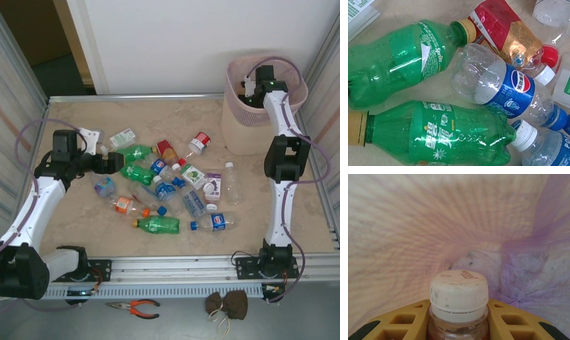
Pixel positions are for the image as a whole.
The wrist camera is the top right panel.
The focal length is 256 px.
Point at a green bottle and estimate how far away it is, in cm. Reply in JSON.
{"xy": [437, 134], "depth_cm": 22.1}
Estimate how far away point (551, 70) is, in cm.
31.9
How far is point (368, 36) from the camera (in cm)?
29.7
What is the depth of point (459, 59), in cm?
27.6
